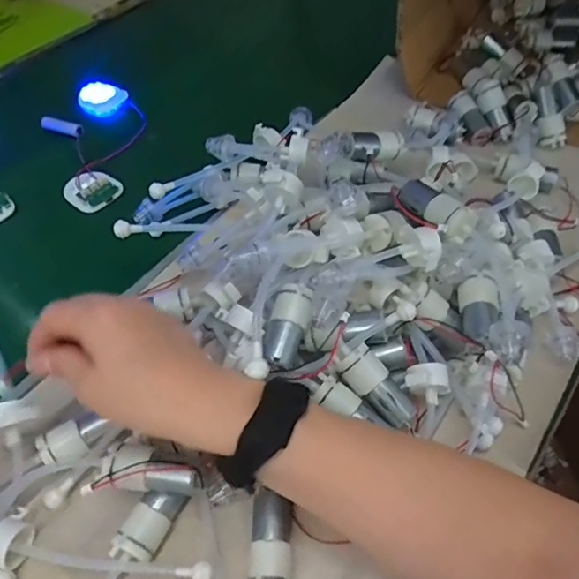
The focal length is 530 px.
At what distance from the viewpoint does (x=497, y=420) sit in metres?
0.368

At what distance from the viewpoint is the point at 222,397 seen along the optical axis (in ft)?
0.923

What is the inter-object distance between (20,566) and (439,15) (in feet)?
2.172

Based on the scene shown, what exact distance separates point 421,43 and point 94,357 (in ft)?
1.698

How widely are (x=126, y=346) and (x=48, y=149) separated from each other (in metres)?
0.436

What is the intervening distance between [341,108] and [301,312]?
0.313 m

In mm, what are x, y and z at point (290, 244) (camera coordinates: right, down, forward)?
(1, -32, 386)

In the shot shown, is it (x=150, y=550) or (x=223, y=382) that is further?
(x=150, y=550)

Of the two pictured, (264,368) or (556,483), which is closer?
(264,368)

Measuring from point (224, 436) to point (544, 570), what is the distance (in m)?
0.177

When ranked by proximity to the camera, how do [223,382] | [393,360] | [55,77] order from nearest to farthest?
[223,382], [393,360], [55,77]

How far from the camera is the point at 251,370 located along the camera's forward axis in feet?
0.999

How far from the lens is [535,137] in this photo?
514 millimetres

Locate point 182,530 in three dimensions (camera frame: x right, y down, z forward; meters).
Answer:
(-0.069, 0.156, 0.345)

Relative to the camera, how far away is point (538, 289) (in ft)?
1.234

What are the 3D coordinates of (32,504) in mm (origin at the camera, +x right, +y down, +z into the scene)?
(-167, 140, 349)

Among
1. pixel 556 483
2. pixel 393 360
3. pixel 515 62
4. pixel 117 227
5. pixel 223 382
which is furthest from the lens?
pixel 556 483

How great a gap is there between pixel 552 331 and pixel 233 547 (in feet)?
0.907

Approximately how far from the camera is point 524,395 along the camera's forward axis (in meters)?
0.389

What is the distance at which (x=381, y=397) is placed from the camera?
35.0 cm

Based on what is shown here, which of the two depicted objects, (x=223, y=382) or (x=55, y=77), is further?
(x=55, y=77)

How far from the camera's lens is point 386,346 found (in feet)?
1.233

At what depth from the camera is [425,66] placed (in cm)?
62.9
